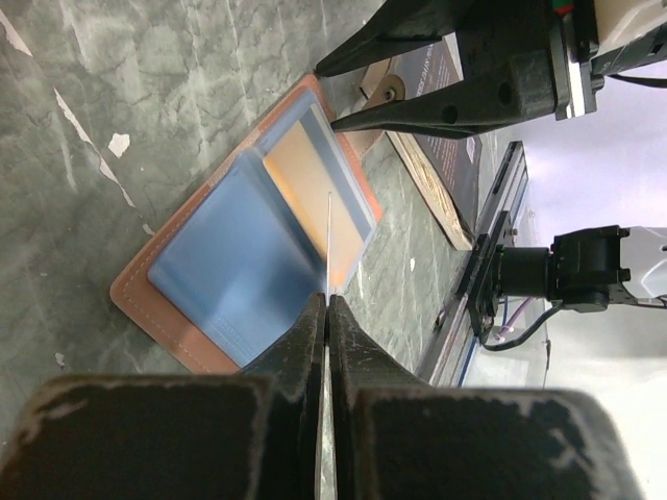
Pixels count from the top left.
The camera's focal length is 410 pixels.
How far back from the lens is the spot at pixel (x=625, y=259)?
16.1 inches

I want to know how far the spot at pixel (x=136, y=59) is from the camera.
5.7 inches

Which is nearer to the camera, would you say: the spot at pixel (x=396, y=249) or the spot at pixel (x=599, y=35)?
the spot at pixel (x=599, y=35)

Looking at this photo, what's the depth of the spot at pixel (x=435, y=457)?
1.3 inches

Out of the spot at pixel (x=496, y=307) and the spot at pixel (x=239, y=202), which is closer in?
the spot at pixel (x=239, y=202)

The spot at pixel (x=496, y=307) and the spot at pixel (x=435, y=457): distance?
19.7 inches

